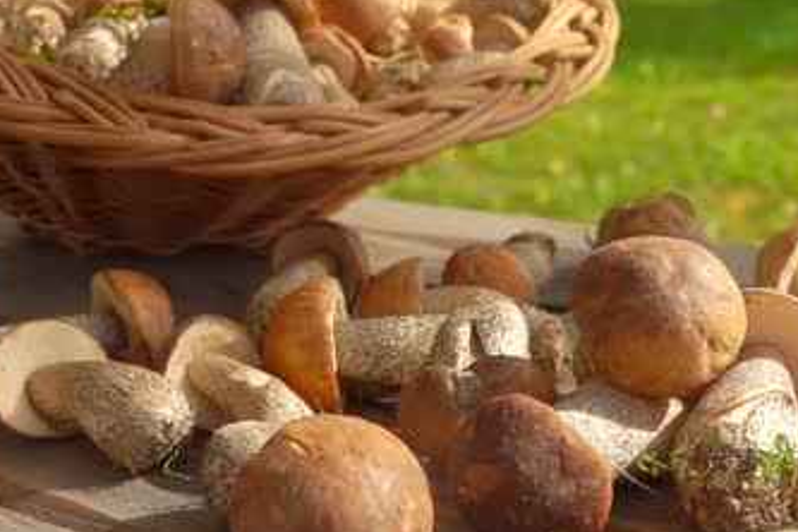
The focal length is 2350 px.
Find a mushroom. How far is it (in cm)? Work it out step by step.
Position in the image: (379, 341)
Opposite edges: (262, 348), (526, 331)
Size in the image = sqrt((526 - 262)**2 + (348 - 331)**2) = 265 px
True size ~ 10.5 cm
Distance from the camera = focal length * true size / size in the image = 2350 * 10.5 / 265 = 93.1 cm
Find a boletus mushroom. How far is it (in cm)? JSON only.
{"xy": [756, 420], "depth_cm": 84.0}
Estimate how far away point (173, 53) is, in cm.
105.0
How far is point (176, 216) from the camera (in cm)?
112.5
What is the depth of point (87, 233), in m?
1.151
